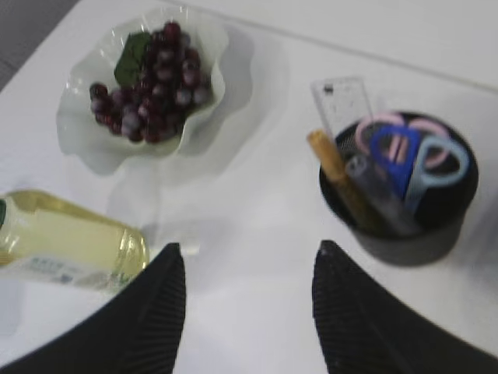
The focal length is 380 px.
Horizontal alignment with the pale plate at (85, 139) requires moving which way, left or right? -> Left
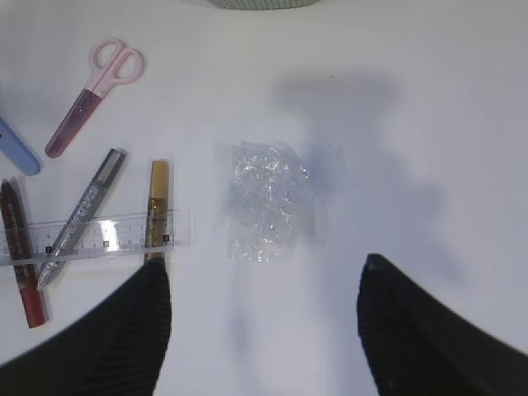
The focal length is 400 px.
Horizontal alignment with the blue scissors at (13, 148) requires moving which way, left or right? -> Left
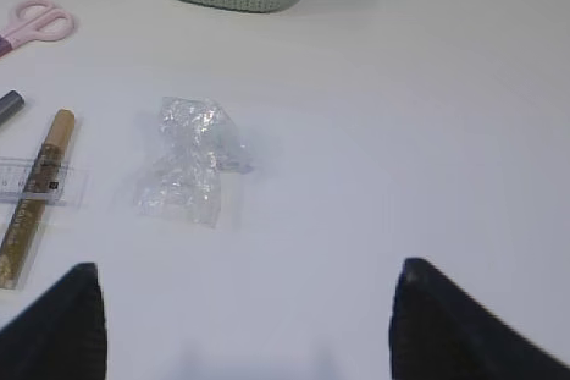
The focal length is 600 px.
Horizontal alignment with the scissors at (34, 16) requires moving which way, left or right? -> Left
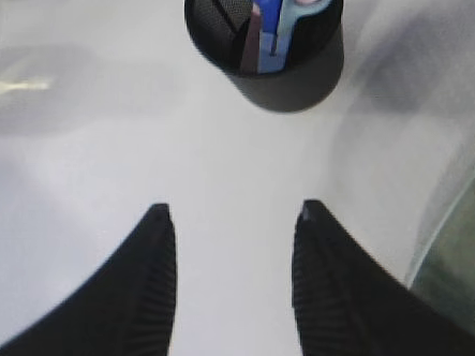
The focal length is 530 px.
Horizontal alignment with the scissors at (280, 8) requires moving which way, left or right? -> Right
